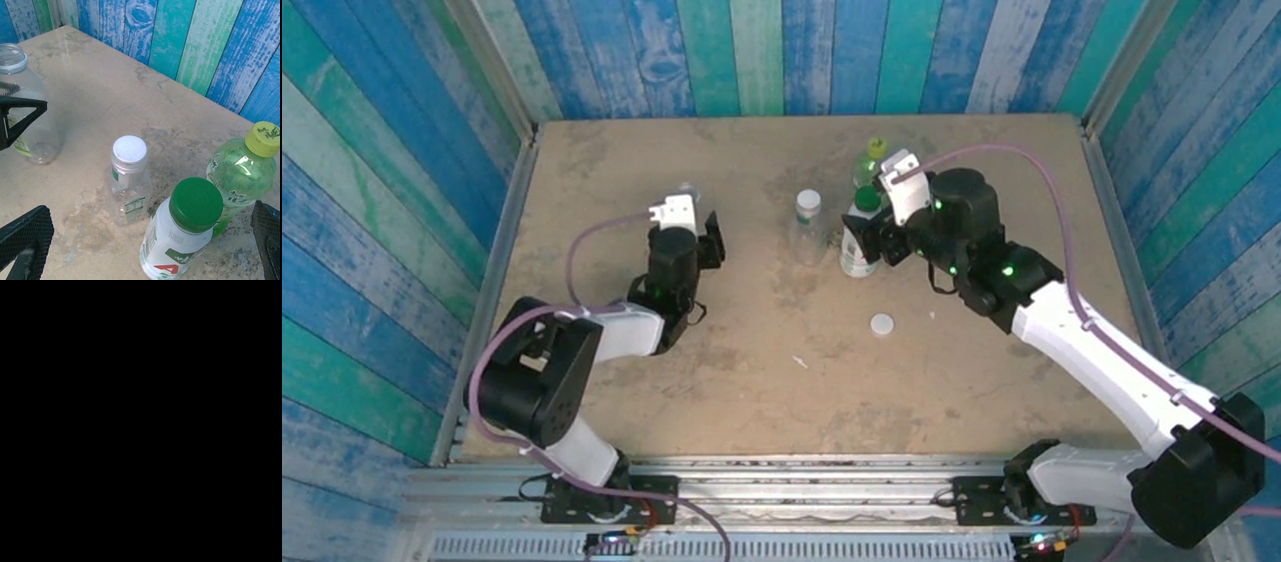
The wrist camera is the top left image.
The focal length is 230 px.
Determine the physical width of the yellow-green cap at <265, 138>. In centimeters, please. Something like 2.8 cm.
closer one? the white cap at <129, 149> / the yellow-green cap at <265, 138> The yellow-green cap is nearer the lens.
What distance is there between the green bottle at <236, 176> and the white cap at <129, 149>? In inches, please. Best guess: 4.4 in.
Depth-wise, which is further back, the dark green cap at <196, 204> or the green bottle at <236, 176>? The green bottle, it's more distant.
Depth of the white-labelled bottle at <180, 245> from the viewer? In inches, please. Its depth is about 7.6 in.
